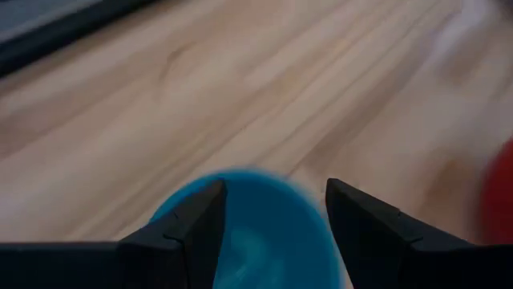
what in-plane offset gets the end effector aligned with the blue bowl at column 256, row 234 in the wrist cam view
12 mm to the left, 107 mm down
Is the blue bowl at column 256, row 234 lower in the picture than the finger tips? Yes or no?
Yes
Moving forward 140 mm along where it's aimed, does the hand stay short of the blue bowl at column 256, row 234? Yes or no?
No
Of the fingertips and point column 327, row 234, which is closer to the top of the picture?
The fingertips
